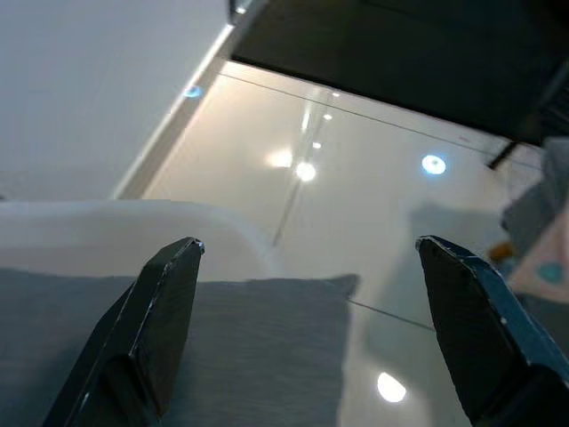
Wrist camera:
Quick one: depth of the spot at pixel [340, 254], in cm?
Roughly 87.4 cm.

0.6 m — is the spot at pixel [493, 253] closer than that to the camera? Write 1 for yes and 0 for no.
0

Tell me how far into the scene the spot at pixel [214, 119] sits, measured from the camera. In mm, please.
Roughly 1029 mm.

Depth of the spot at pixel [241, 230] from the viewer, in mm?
448 mm or so.

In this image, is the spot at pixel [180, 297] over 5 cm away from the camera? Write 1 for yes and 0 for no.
1

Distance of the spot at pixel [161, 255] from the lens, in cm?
I'd estimate 9.6 cm.

